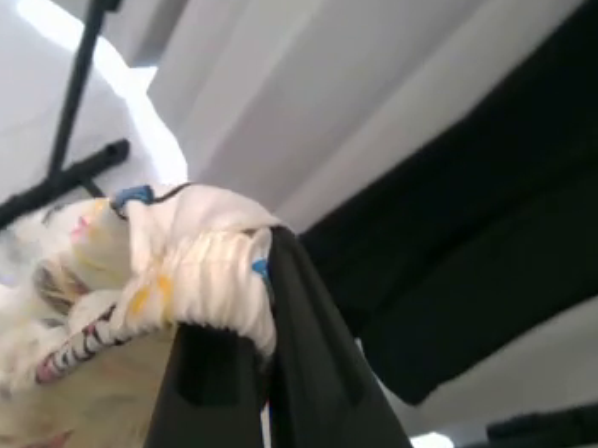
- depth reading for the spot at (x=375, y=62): 83 centimeters.
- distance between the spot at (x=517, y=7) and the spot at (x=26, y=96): 85 centimeters.
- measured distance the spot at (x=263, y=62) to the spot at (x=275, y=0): 10 centimeters.
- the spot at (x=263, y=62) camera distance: 92 centimeters.
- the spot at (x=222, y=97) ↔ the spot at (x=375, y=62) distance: 30 centimeters.
